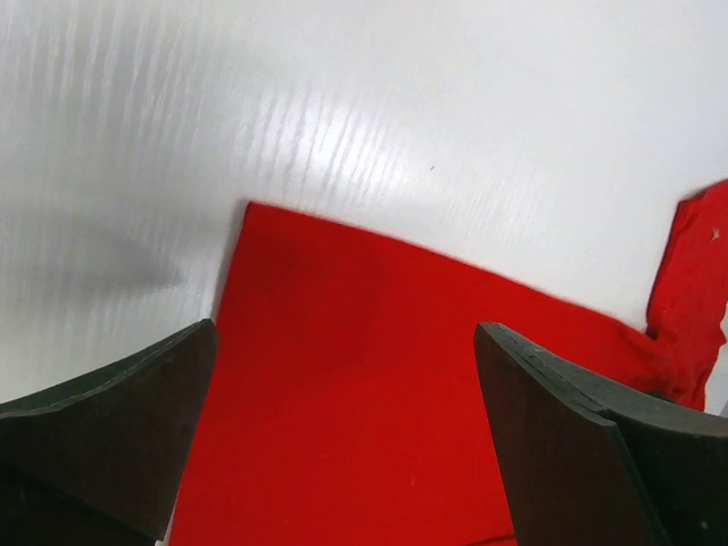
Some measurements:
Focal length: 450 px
(1) Of the two, the spot at pixel (x=656, y=104) and the spot at pixel (x=208, y=94), which is closest to the camera?
Solution: the spot at pixel (x=208, y=94)
(2) Compute the norm of the vector from the spot at pixel (x=150, y=137) to the spot at pixel (x=656, y=104).
Solution: about 0.299m
(3) Next, the distance between the spot at pixel (x=643, y=199) and the spot at pixel (x=208, y=94).
Solution: about 0.300m
(4) In this image, which is closer: the spot at pixel (x=511, y=503) or the spot at pixel (x=85, y=241)?
Solution: the spot at pixel (x=511, y=503)
(5) which one is more distant the spot at pixel (x=150, y=137) or the spot at pixel (x=521, y=292)
Solution: the spot at pixel (x=521, y=292)
(6) The spot at pixel (x=85, y=241) and the spot at pixel (x=511, y=503): distance?
Solution: about 0.151m
(7) If I'm looking through this camera, how far away is the spot at pixel (x=643, y=199)?
Solution: about 0.314m
